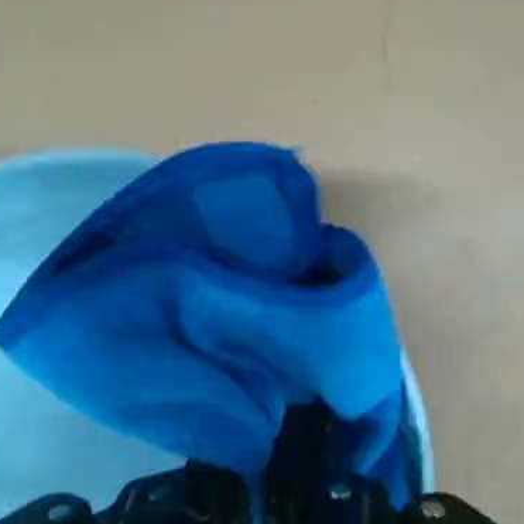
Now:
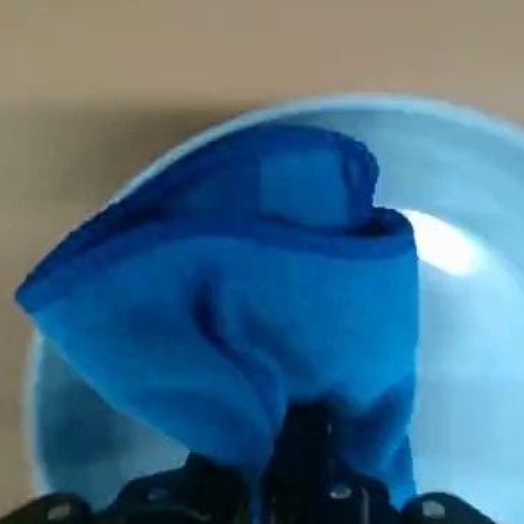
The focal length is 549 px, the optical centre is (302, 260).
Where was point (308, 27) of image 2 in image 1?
[80, 76]
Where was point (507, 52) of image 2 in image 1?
[266, 108]
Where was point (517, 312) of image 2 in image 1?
hidden
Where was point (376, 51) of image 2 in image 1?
[144, 101]
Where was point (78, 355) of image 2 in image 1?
moved
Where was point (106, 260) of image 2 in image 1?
moved
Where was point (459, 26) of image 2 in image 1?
[221, 82]
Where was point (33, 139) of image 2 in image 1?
out of view
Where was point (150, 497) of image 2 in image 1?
on the gripper
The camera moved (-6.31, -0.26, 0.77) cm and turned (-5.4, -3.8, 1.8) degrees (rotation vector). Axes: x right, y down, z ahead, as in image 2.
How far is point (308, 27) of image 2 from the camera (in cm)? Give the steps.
Same point in image 1: (80, 76)
Lens distortion: small
With the camera's turn undone = (80, 76) rotated by (5.4, 3.8, -1.8) degrees = (108, 29)
Shift in x = 108 - 308 = -200 px
Pixels from centre = 108 - 302 = -194 px
Depth = (focal length * move right - pixels from centre * move ahead) / shift = (549 * (-6.31) - (-194) * 0.77) / (-200) = (-3464.19 - (-149.38)) / (-200) = -3314.81 / (-200) = 16.6 cm
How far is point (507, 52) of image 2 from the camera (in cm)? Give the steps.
Same point in image 1: (266, 108)
Lens distortion: small
With the camera's turn undone = (266, 108) rotated by (5.4, 3.8, -1.8) degrees = (296, 52)
Shift in x = 296 - 507 = -211 px
Pixels from centre = 296 - 302 = -6 px
Depth = (focal length * move right - pixels from centre * move ahead) / shift = (549 * (-6.31) - (-6) * 0.77) / (-211) = (-3464.19 - (-4.62)) / (-211) = -3459.57 / (-211) = 16.4 cm
